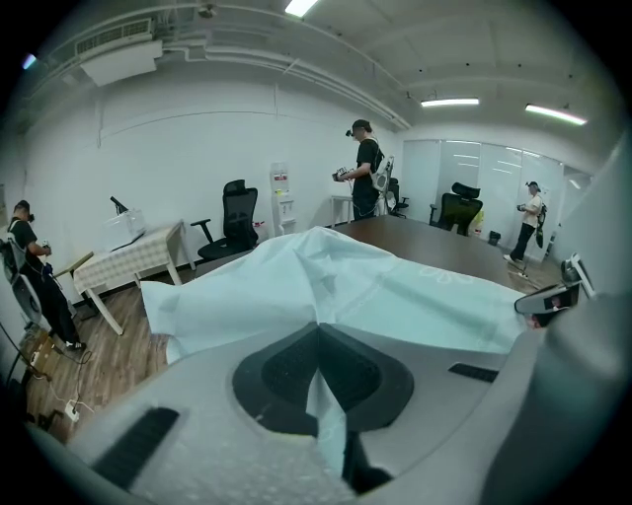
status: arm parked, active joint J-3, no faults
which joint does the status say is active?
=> the active joint is J-3.
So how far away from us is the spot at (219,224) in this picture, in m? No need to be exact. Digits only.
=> 1.9
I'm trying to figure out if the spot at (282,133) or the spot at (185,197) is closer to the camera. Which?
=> spot at (185,197)
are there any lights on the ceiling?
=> yes, a few bright ones
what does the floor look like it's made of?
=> it looks like wood or wood-style planks.
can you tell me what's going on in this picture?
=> it's a wide fisheye view of a white-walled office-type room, with a pale blue-green sheet spread out in front and a few people standing around holding things.
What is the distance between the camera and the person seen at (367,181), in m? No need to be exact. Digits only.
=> 1.4
